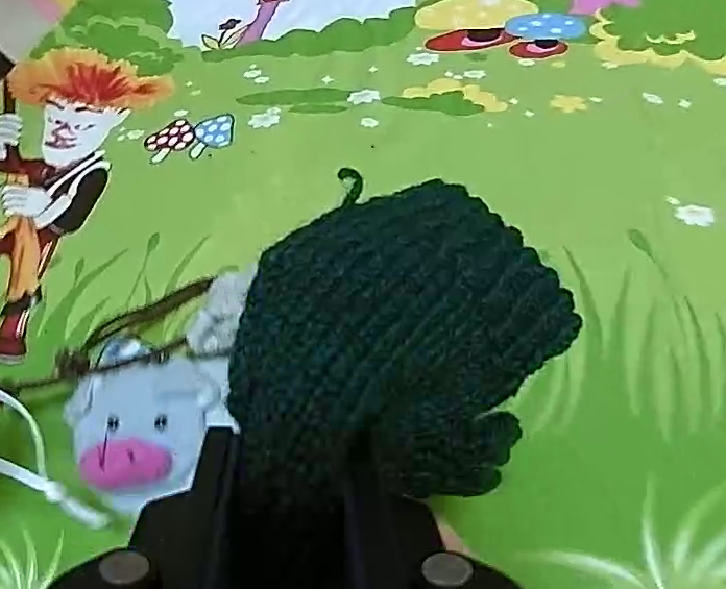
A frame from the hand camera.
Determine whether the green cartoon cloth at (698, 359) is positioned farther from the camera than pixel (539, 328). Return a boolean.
true
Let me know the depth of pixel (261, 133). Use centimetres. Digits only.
38.0
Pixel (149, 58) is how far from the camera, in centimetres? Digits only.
46.7
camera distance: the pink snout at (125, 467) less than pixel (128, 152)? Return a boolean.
true
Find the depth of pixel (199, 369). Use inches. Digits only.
10.1
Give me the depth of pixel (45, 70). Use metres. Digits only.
0.415
